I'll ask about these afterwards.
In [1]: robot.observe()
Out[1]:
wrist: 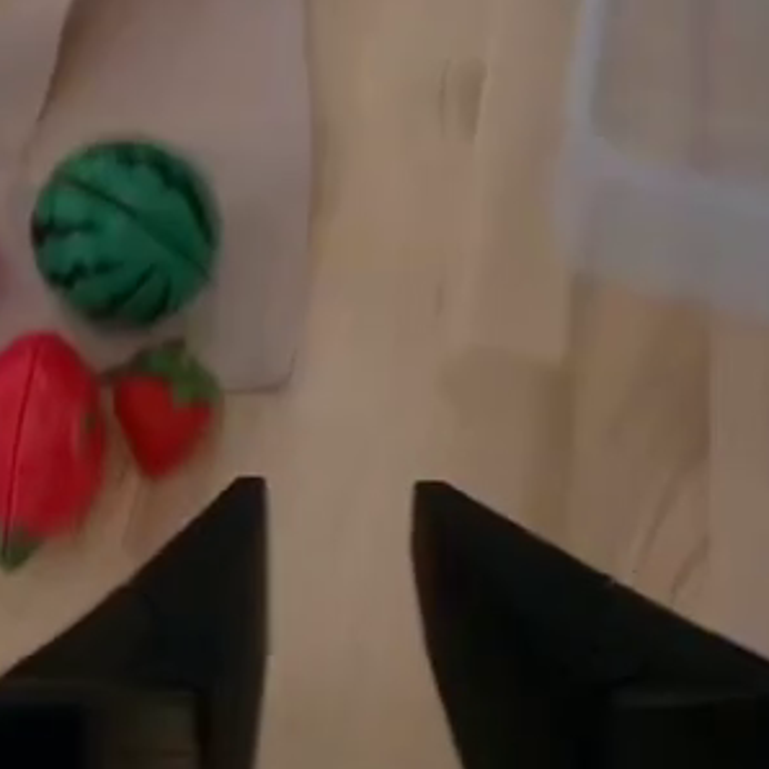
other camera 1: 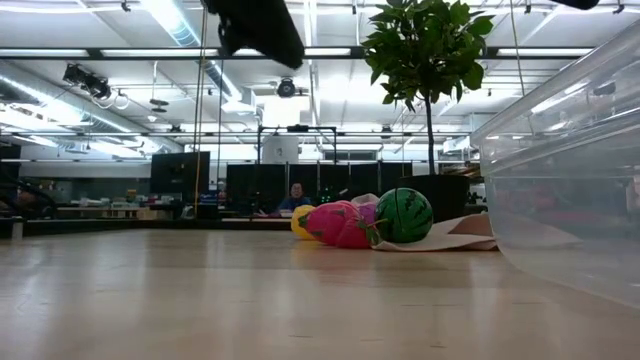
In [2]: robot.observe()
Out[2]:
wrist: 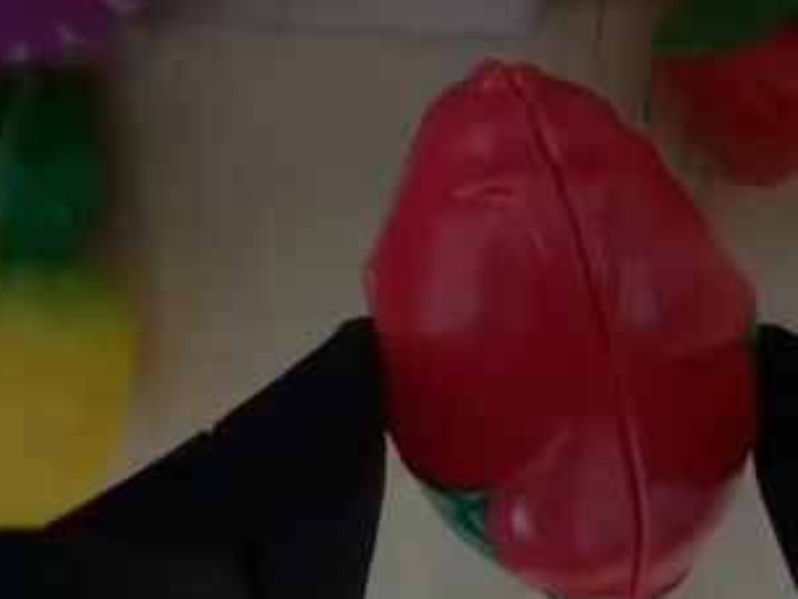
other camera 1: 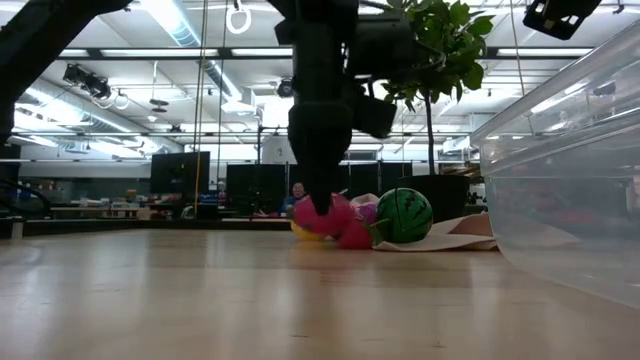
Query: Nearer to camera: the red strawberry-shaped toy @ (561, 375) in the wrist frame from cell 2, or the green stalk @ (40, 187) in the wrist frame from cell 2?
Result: The red strawberry-shaped toy
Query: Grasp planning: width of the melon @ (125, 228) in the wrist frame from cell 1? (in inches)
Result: 2 inches
